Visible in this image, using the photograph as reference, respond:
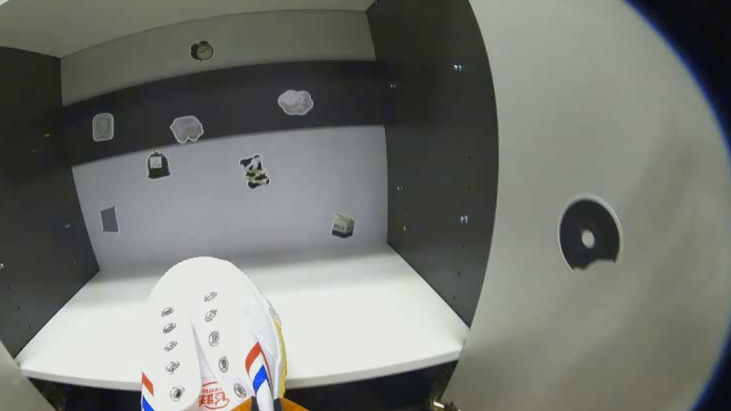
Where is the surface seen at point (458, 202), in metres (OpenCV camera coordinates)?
(0.097, -0.006, 0.320)

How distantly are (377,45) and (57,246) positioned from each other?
580 millimetres

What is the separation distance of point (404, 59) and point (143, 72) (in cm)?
37.4

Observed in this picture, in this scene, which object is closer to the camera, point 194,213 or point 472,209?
point 472,209

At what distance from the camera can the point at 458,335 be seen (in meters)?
0.295

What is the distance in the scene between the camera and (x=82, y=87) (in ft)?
1.058

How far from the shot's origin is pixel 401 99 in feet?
1.348

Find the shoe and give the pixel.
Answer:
[208, 351]

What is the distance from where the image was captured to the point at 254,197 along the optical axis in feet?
1.554

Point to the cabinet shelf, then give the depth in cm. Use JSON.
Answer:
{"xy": [360, 322], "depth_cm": 32.3}

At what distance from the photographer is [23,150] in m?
0.222

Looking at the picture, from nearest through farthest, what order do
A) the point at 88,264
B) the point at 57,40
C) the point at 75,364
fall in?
the point at 75,364 → the point at 57,40 → the point at 88,264

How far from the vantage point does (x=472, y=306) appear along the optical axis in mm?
305

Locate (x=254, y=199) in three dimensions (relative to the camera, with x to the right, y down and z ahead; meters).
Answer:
(-0.171, -0.013, 0.474)

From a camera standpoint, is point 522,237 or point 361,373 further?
point 361,373

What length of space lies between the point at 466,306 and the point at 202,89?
0.475 m

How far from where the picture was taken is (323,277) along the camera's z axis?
426 mm

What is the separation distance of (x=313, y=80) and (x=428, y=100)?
0.205m

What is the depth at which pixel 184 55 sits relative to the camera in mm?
381
